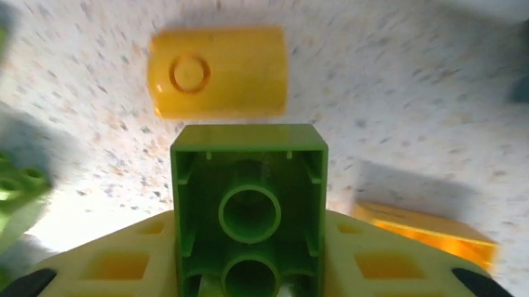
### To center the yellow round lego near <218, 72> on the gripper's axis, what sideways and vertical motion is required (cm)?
1.0 cm to the left, 2.6 cm up

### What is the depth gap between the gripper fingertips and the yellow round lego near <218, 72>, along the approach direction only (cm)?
about 4.2 cm

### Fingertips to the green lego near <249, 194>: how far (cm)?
about 1.9 cm

